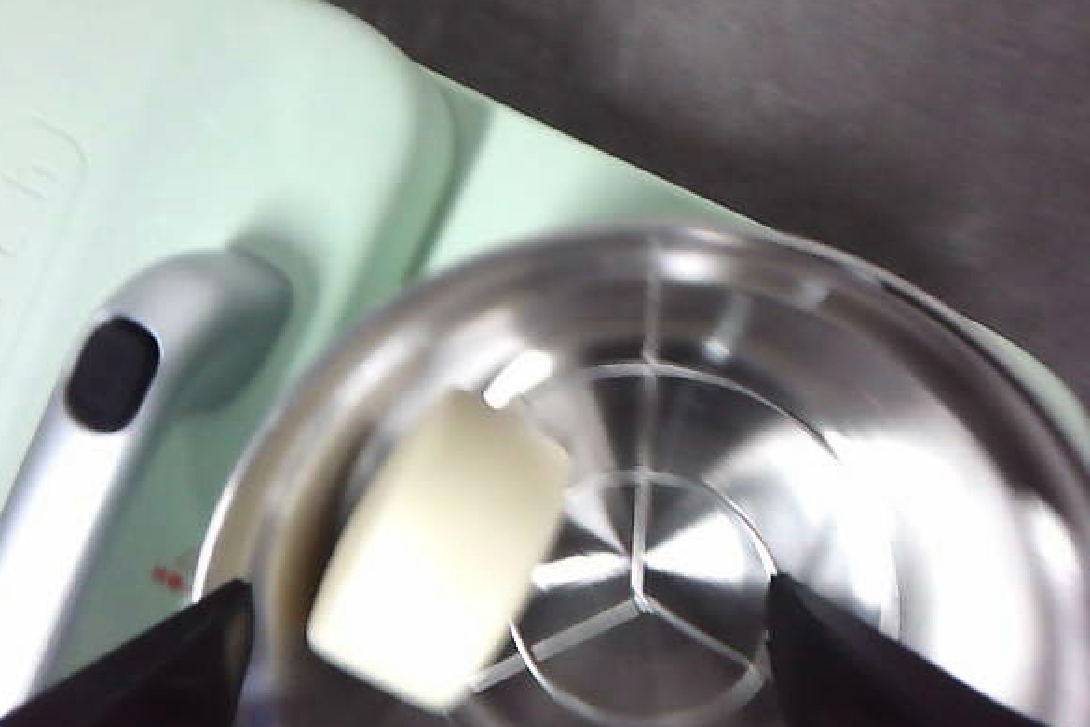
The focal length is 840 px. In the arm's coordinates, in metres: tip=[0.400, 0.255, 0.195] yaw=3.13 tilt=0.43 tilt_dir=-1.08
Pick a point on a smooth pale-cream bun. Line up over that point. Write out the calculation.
Smooth pale-cream bun: at (438, 550)
Going straight down, the gripper lands at: (551, 564)
Offset right in the picture: about -0.019 m
Offset up in the picture: about 0.004 m
Picture right, in the arm's axes = (cos(yaw), sin(yaw)) = (cos(3.13), sin(3.13)) = (-1.000, 0.012)
Picture up, in the arm's axes = (-sin(yaw), cos(yaw)) = (-0.012, -1.000)
Move = offset right * picture right + offset up * picture up = -0.019 * (-1.000, 0.012) + 0.004 * (-0.012, -1.000) = (0.019, -0.004) m
New position = tip + move = (0.400, 0.255) + (0.019, -0.004) = (0.419, 0.251) m
Length of the move = sqrt(0.019^2 + (-0.004)^2) = 0.019 m
Lined up before the move (within 0.02 m)? 0.019 < 0.02, so yes
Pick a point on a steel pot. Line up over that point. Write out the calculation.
Steel pot: at (718, 519)
Going straight down, the gripper lands at: (551, 564)
Offset right in the picture: about 0.032 m
Offset up in the picture: about 0.005 m
Picture right, in the arm's axes = (cos(yaw), sin(yaw)) = (cos(3.13), sin(3.13)) = (-1.000, 0.012)
Picture up, in the arm's axes = (-sin(yaw), cos(yaw)) = (-0.012, -1.000)
Move = offset right * picture right + offset up * picture up = 0.032 * (-1.000, 0.012) + 0.005 * (-0.012, -1.000) = (-0.032, -0.005) m
New position = tip + move = (0.400, 0.255) + (-0.032, -0.005) = (0.368, 0.250) m
Length of the move = sqrt((-0.032)^2 + (-0.005)^2) = 0.032 m
Lined up before the move (within 0.02 m)? 0.032 >= 0.02, so no
